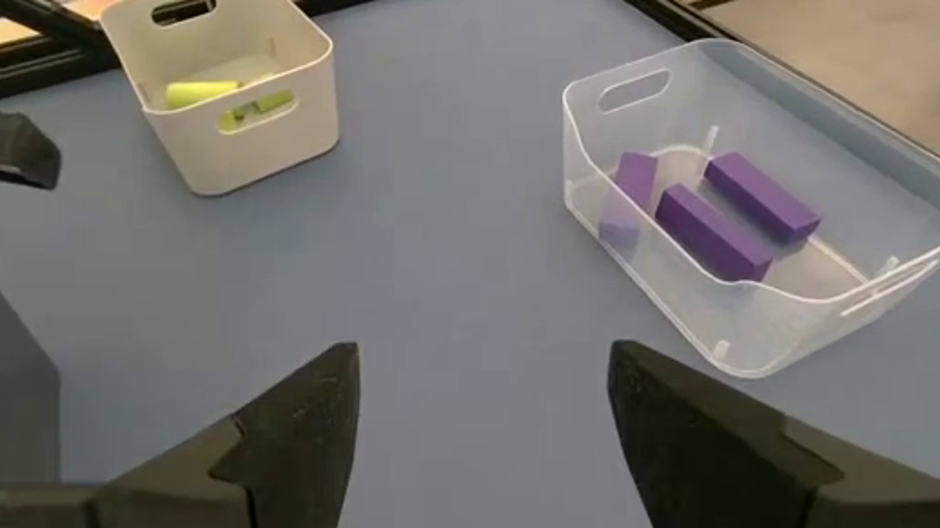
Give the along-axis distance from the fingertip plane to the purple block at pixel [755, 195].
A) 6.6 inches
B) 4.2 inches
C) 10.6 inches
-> C) 10.6 inches
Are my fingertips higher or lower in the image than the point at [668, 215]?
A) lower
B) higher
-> A) lower
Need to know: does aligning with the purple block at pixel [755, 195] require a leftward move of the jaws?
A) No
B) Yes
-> A) No
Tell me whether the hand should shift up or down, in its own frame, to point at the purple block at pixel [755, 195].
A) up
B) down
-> B) down
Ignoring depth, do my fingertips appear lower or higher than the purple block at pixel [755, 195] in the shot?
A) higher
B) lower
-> B) lower
